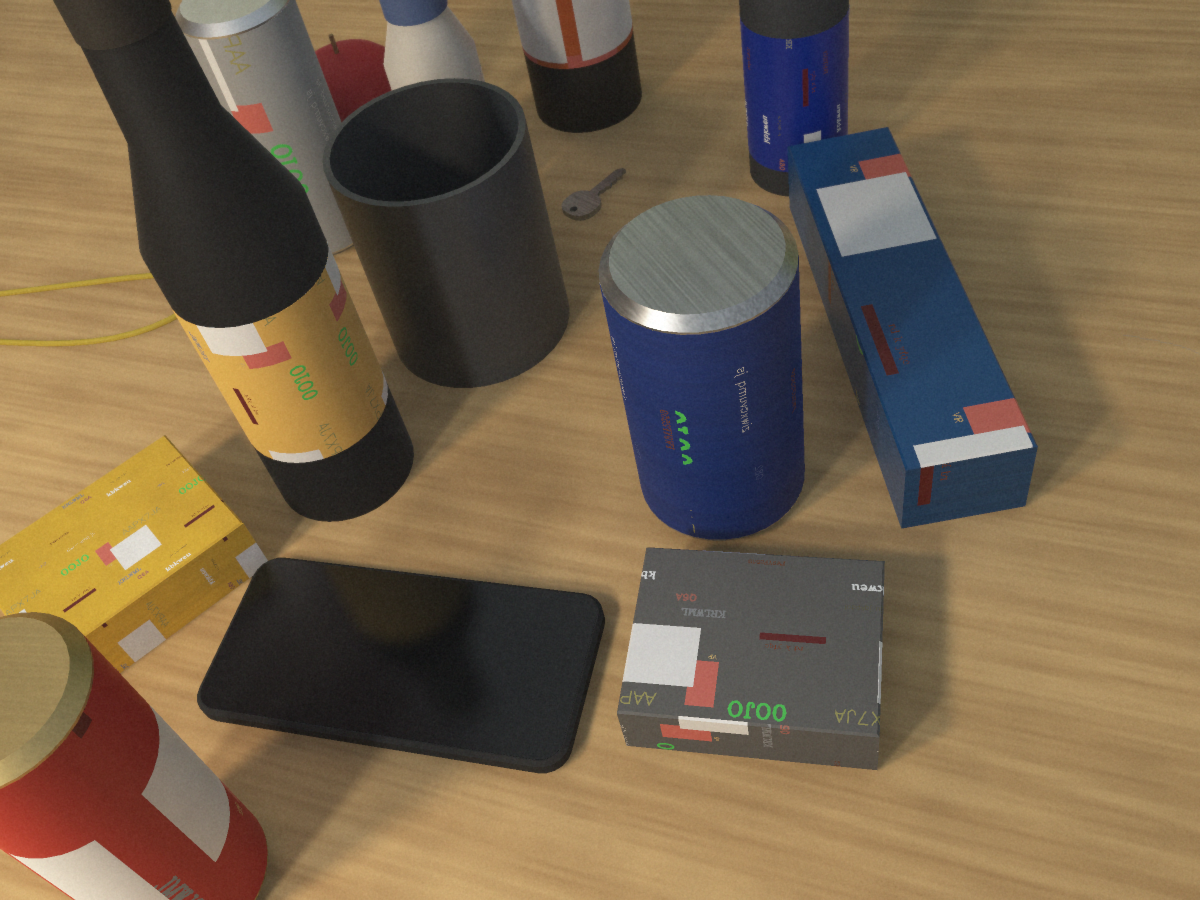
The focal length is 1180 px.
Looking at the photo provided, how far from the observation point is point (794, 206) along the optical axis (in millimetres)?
563

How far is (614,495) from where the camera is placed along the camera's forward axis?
48.4cm

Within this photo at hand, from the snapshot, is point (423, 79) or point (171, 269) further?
point (423, 79)

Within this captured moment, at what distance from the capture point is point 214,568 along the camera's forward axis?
0.468m

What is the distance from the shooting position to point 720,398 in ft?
1.291

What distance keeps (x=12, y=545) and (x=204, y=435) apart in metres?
0.097

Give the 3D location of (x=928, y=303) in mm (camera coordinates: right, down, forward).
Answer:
(132, -59, 473)

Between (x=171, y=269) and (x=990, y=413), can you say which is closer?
(x=171, y=269)

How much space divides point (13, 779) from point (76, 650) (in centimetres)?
3.5

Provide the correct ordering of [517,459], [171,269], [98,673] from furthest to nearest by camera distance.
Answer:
[517,459], [171,269], [98,673]

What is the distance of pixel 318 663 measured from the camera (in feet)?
1.456

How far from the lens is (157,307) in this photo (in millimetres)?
605

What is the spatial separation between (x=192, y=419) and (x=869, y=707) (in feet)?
1.108

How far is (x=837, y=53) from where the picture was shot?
53.1 centimetres

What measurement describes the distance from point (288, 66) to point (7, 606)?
260 millimetres

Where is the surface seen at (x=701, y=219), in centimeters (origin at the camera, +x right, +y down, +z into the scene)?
(3.4, -7.7, 39.7)

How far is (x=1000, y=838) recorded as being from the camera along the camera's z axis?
37.4 cm

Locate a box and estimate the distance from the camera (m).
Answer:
[130, 555], 0.463 m
